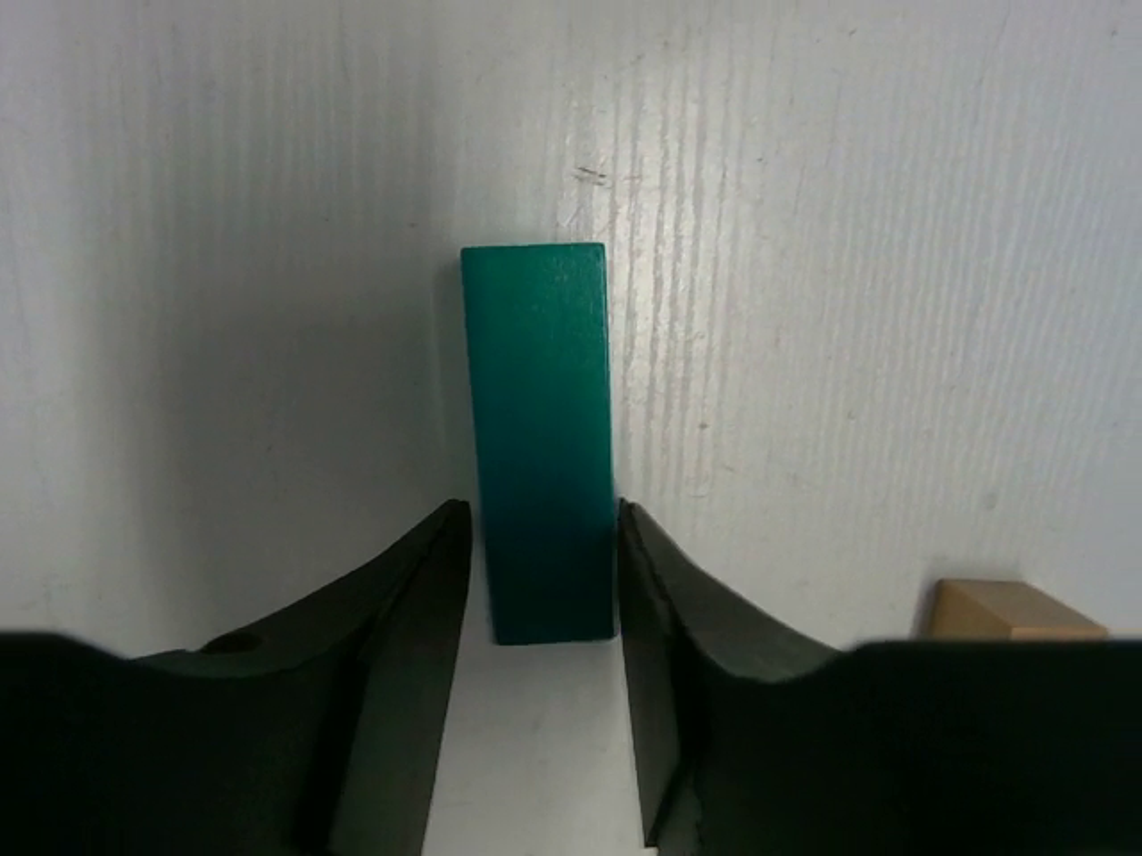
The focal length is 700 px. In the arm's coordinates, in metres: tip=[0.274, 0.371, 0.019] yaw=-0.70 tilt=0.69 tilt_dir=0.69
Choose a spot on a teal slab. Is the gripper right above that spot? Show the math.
Teal slab: at (532, 298)
Going straight down, the gripper lands at: (542, 516)
Offset right in the image ≈ -0.004 m
Offset up in the image ≈ 0.046 m
Image right, in the arm's axes = (cos(yaw), sin(yaw)) = (cos(-0.70), sin(-0.70)) = (0.765, -0.644)
Image up, in the arm's axes = (-sin(yaw), cos(yaw)) = (0.644, 0.765)
Move = offset right * image right + offset up * image up = -0.004 * (0.765, -0.644) + 0.046 * (0.644, 0.765) = (0.027, 0.038) m
Goal = tip + move = (0.274, 0.371) + (0.027, 0.038) = (0.301, 0.409) m
Length of the move = sqrt(0.027^2 + 0.038^2) = 0.047 m
Lined up (within 0.02 m)? 0.047 >= 0.02, so no
